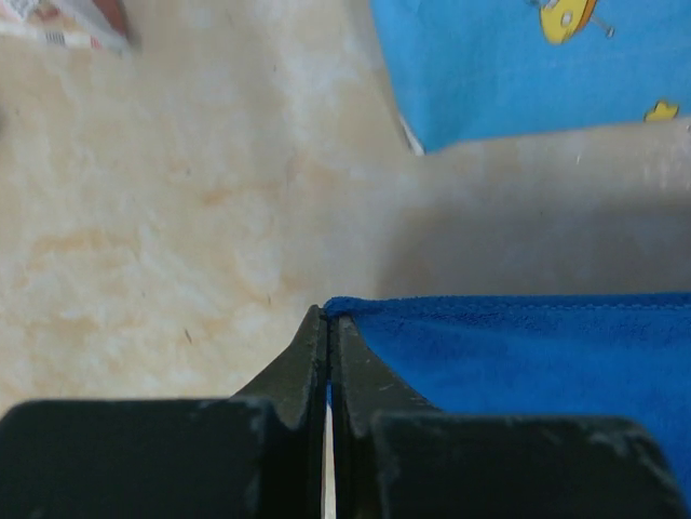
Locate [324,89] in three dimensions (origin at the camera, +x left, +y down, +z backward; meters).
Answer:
(0.010, -0.077, -0.210)

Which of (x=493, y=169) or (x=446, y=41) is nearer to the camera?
(x=446, y=41)

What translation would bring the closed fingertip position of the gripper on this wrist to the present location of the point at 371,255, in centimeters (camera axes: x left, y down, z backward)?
(-1.7, -2.1, -7.7)

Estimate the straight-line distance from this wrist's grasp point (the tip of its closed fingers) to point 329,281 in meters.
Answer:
0.085

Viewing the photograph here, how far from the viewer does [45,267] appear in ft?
0.877

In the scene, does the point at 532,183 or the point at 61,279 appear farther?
the point at 61,279

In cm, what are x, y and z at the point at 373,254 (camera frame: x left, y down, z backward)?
(-1.3, -0.2, -22.6)

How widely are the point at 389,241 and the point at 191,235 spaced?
10.4cm

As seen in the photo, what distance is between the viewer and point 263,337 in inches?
9.85

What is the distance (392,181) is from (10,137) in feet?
0.696

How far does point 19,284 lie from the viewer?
27.5cm

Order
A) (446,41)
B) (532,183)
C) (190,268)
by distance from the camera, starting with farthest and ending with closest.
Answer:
(190,268) → (532,183) → (446,41)

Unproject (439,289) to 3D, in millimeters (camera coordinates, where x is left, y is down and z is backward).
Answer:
(-45, 14, -224)

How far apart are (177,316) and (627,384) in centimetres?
22.0

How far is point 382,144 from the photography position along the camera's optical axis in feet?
0.693

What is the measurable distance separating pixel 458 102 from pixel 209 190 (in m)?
0.126

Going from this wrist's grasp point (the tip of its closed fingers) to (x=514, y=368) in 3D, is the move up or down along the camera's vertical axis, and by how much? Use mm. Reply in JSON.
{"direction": "down", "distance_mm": 26}

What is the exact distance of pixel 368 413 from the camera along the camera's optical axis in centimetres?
7.2

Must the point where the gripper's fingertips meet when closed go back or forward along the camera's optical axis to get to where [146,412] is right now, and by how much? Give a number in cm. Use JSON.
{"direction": "back", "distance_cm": 11.6}

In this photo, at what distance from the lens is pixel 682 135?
18.7 centimetres

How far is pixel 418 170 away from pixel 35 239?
0.222 metres

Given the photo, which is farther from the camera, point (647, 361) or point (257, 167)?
point (257, 167)

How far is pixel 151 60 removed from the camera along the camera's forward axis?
0.730 feet

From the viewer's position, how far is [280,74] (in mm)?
212

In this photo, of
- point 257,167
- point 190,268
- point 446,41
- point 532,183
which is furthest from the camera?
point 190,268

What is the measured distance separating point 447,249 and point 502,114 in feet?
0.206

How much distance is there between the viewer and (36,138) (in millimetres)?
246
